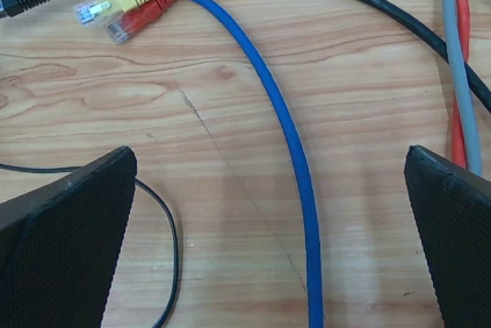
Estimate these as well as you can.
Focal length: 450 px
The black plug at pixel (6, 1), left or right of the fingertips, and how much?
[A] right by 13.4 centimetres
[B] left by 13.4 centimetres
[B] left by 13.4 centimetres
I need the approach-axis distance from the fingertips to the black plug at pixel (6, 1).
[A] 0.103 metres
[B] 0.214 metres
[A] 0.103 metres
